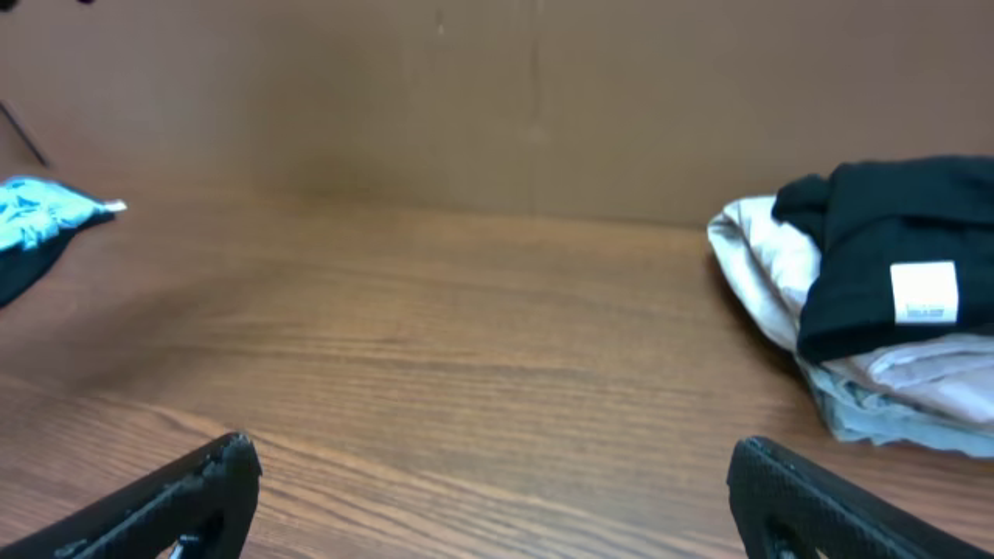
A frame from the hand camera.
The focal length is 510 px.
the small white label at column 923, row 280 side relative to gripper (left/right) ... right
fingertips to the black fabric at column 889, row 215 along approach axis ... 9 inches
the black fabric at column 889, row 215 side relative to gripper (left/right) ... right
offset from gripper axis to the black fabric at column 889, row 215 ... 10 inches to the right and 1 inch down
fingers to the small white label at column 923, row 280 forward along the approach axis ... 7 inches
